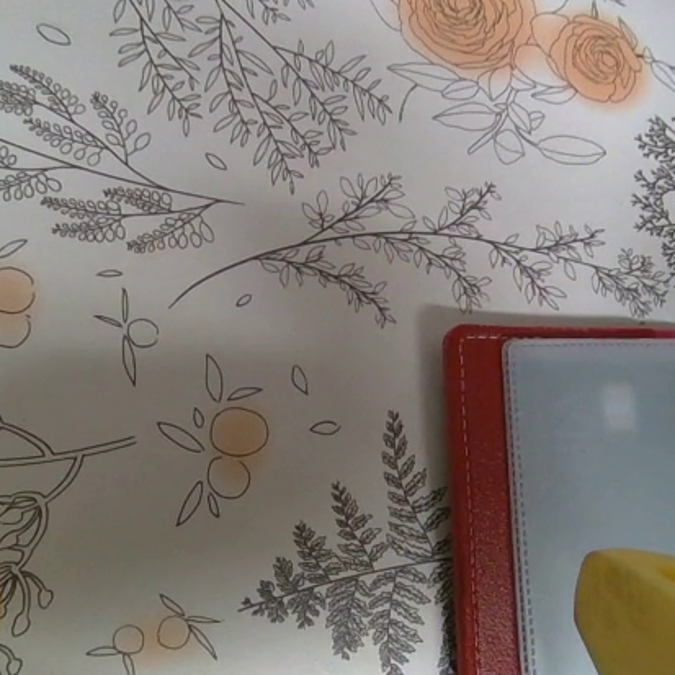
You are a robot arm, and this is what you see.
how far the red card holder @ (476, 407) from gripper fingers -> Around 68 mm.
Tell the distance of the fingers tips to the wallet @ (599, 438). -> Around 95 mm.
